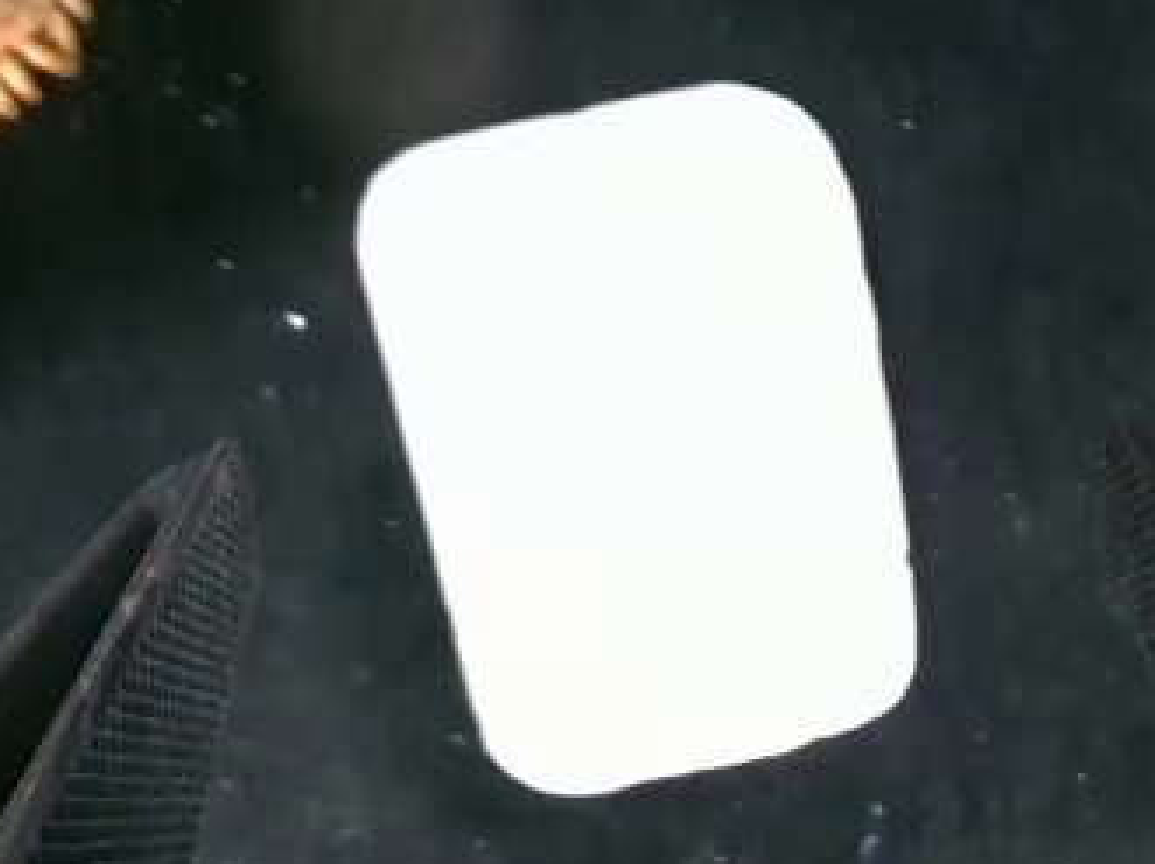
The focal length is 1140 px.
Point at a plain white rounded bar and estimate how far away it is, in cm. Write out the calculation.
Pixel: (638, 435)
Endpoints: (581, 112), (720, 769)
Size in the image = √((720 - 581)² + (769 - 112)²) = 672 px
Real size ≈ 8.6 cm
Distance from the camera = focal length · real size / size in the image = 1140 · 8.6 / 672 = 14.6 cm
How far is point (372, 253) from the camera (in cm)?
13.3
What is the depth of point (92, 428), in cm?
14.9
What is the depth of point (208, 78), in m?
0.14
